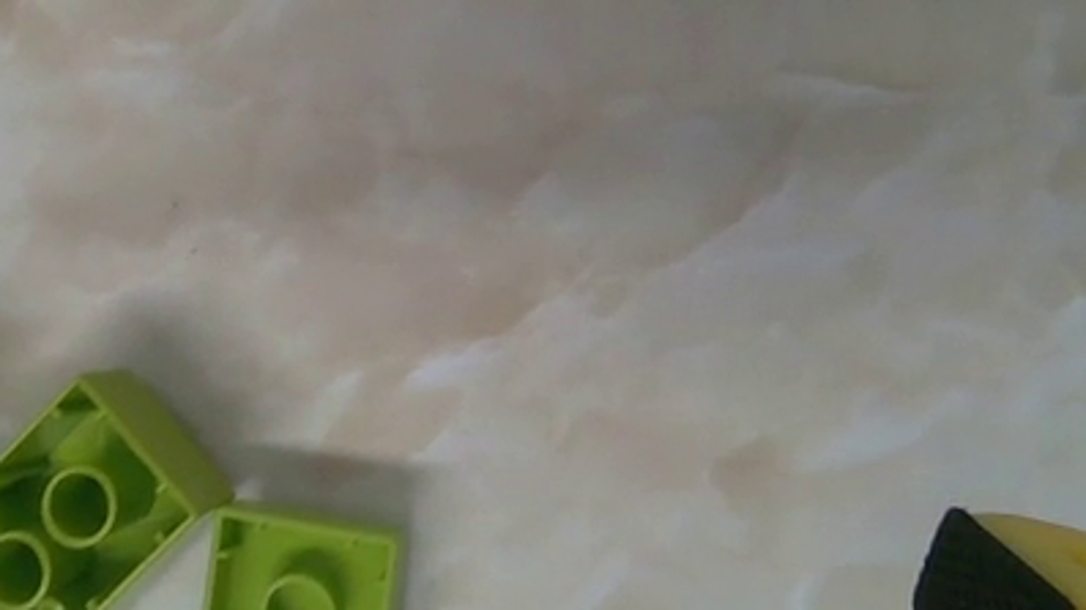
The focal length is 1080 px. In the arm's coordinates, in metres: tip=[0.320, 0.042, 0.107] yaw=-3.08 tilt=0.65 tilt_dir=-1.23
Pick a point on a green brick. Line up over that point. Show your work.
Green brick: pixel (302, 586)
Going straight down, the gripper lands at: (525, 457)
Error right in the picture ≈ -0.037 m
Error up in the picture ≈ -0.021 m
Picture right, in the arm's axes = (cos(yaw), sin(yaw)) = (cos(-3.08), sin(-3.08)) = (-0.998, -0.062)
Picture up, in the arm's axes = (-sin(yaw), cos(yaw)) = (0.062, -0.998)
Move = error right × picture right + error up × picture up = -0.037 × (-0.998, -0.062) + (-0.021) × (0.062, -0.998) = (0.036, 0.023) m
Target = tip + move = (0.320, 0.042) + (0.036, 0.023) = (0.356, 0.065) m
Distance to move = √(0.036² + 0.023²) = 0.043 m
Lined up to begin with (within 0.02 m)? 0.043 ≥ 0.02, so no
